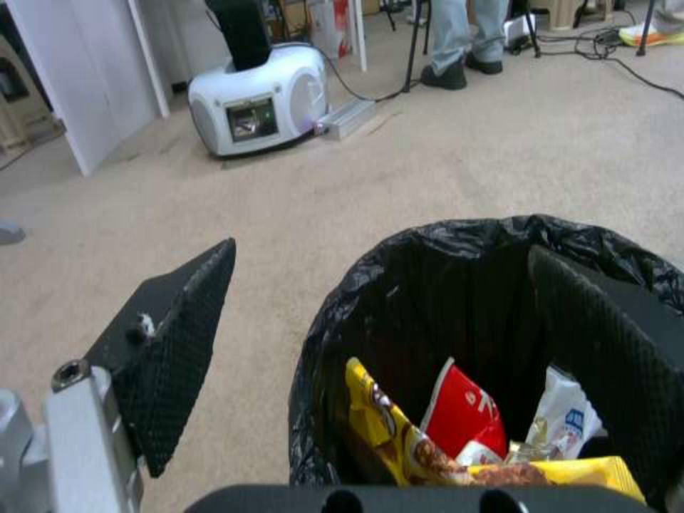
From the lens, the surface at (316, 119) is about one hundred twenty-seven centimetres away.
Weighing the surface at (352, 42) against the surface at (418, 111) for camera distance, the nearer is the surface at (418, 111).
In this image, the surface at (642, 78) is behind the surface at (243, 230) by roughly twenty-seven centimetres.
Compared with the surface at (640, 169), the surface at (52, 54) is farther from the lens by forty-six centimetres.
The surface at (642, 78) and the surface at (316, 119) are one hundred thirteen centimetres apart.
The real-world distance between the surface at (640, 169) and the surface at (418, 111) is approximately seventy centimetres.
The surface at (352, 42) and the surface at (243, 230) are one hundred sixty centimetres apart.
